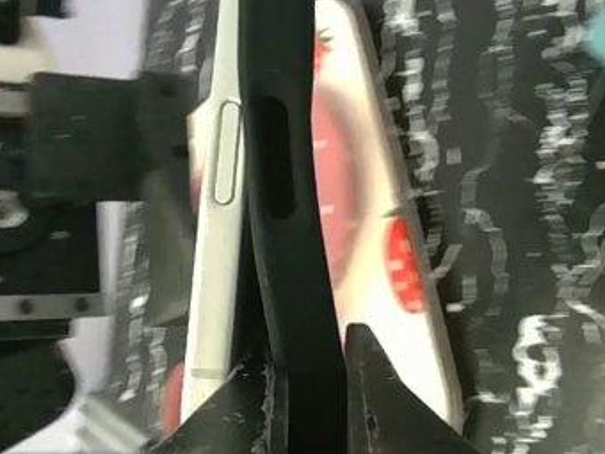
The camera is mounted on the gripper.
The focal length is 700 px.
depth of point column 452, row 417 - 41.3 centimeters
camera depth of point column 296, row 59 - 10.5 centimeters
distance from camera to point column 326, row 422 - 10.8 centimeters
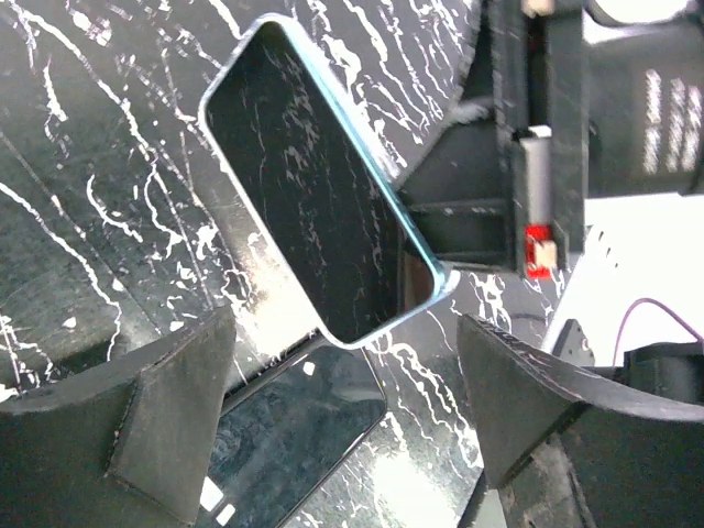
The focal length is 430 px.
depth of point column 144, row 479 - 8.7 centimeters
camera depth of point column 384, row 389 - 31.3 centimeters
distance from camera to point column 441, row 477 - 33.3 centimeters
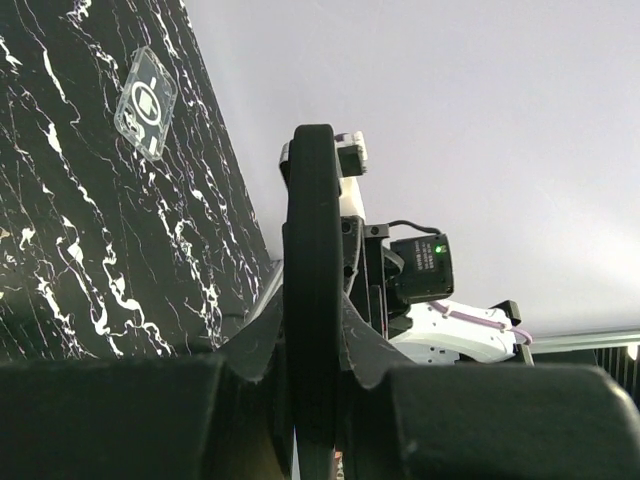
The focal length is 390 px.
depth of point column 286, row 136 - 78.3 centimeters
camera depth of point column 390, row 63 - 70.0 centimeters
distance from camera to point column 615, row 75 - 64.7 centimeters
